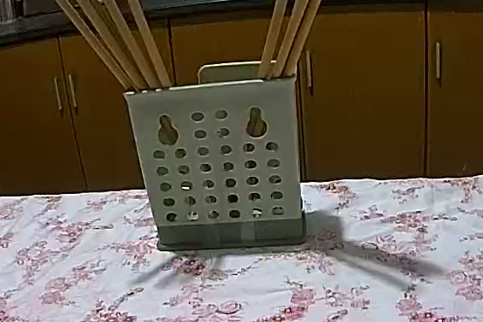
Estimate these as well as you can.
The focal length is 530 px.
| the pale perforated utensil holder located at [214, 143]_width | 131 millimetres |
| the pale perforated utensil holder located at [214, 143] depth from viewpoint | 405 millimetres |
